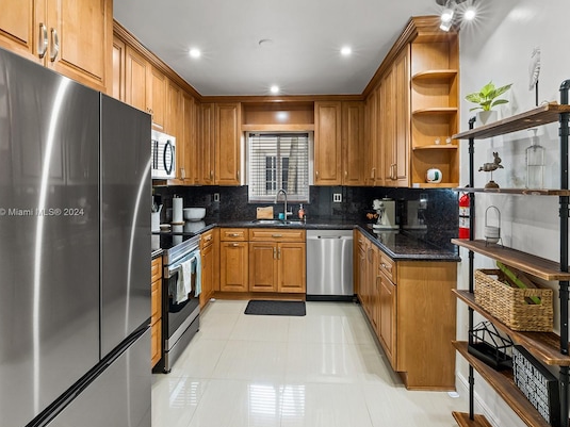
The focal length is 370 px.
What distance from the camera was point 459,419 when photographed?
2060 millimetres

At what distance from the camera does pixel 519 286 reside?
172 cm

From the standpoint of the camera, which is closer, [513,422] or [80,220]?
[80,220]

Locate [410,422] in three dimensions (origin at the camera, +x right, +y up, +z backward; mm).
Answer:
(735, -1219, -2166)

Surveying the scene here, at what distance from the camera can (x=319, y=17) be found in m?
2.48

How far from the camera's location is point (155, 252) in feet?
8.45

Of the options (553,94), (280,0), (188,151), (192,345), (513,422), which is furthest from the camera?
(188,151)

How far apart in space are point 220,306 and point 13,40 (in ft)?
11.1

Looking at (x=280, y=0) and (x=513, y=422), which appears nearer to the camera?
(x=513, y=422)

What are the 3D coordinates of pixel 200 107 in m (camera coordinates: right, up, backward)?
(-1.06, 1.34, -4.69)

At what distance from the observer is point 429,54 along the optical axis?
8.87ft

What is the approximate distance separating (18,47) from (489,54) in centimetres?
233

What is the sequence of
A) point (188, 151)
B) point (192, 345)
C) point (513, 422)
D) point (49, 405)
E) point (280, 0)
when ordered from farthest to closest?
1. point (188, 151)
2. point (192, 345)
3. point (280, 0)
4. point (513, 422)
5. point (49, 405)

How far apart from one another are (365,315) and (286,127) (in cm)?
250

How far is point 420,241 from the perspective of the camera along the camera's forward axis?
10.6 feet

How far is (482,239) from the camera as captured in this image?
2.26 m

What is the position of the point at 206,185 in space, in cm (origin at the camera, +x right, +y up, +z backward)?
(-105, 37, -499)

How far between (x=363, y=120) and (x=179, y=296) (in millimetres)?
3068

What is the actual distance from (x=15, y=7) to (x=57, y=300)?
109 cm

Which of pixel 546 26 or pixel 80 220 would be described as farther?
pixel 546 26

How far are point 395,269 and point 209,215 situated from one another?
3.14 meters

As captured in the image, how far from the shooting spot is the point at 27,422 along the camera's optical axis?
1105 millimetres

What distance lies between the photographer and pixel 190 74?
12.2 feet
